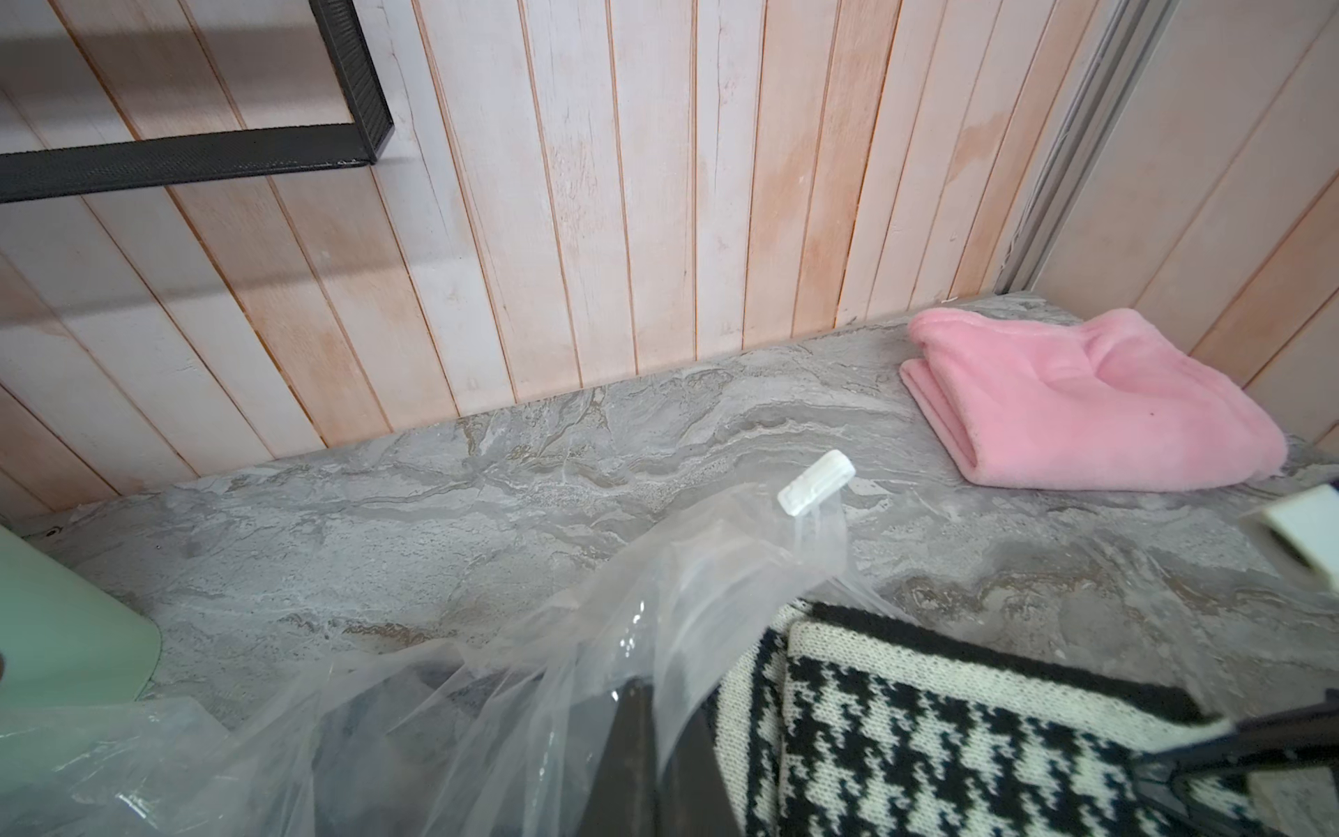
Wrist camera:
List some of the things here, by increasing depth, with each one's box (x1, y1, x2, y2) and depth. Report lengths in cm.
1. black white houndstooth cloth: [713, 604, 1229, 837]; 20.0 cm
2. pink folded towel: [900, 308, 1287, 491]; 40.1 cm

